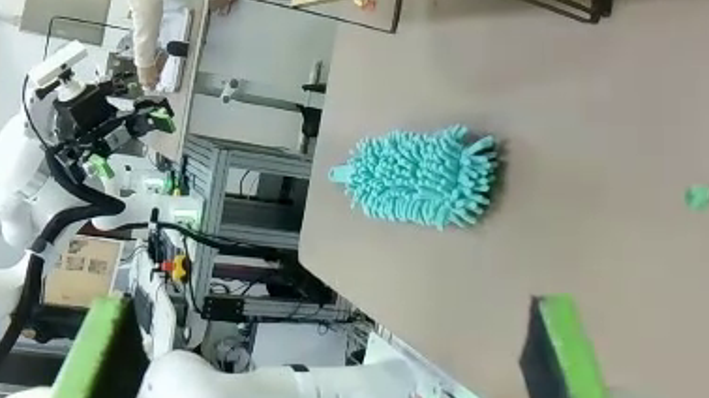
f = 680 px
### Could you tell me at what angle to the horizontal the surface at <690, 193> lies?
about 0°

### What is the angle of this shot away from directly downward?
about 64°

